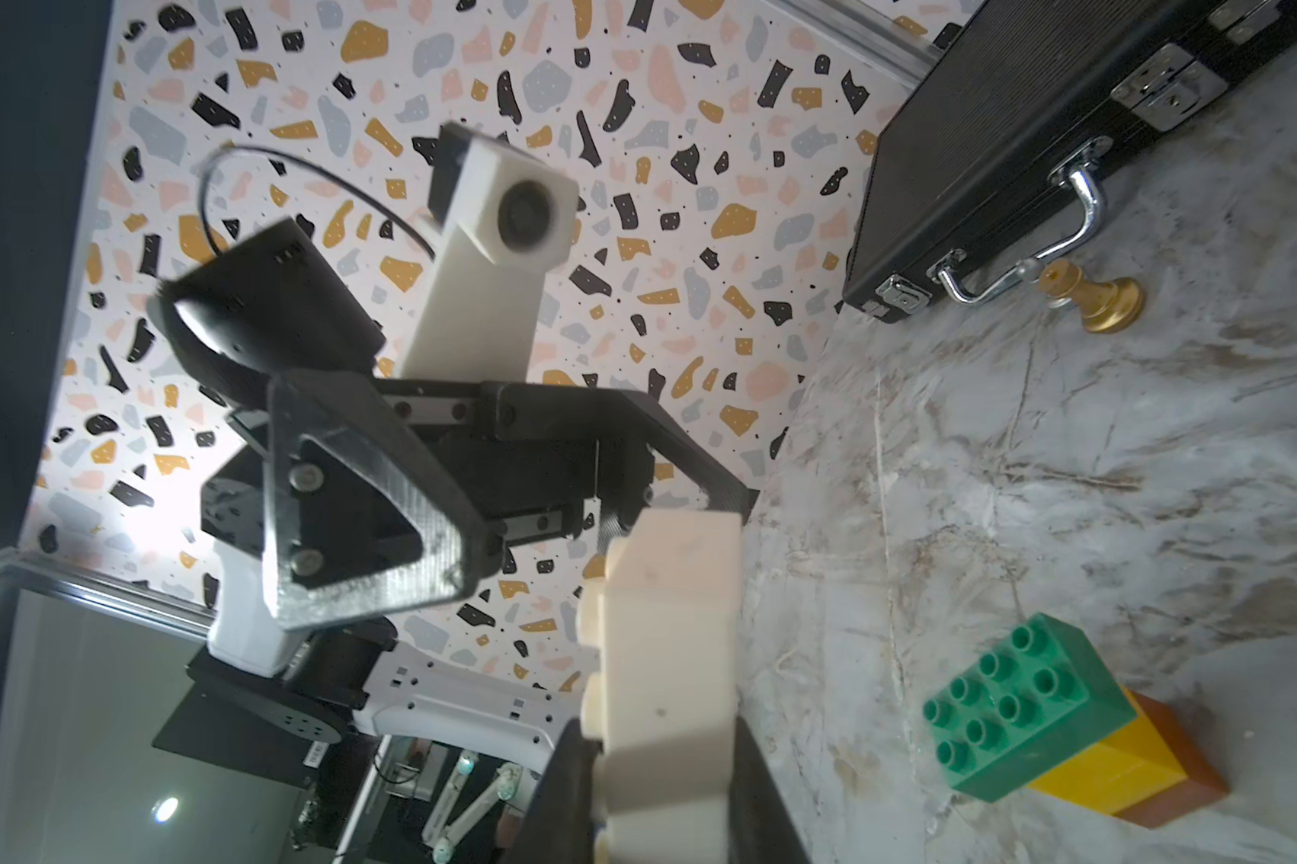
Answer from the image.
[request] how far the long green lego brick at (1038, 699) from the yellow lego brick at (1129, 766)
Give it in centimeters.
[reply] Around 4.0 centimetres, point to point.
[request] I'm curious how long the long green lego brick at (1038, 699) is. Give it in centimeters.
[reply] That's around 6.6 centimetres.
[request] What's the depth of the yellow lego brick at (1129, 766) in this frame, in centimeters?
[reply] Roughly 17.3 centimetres.
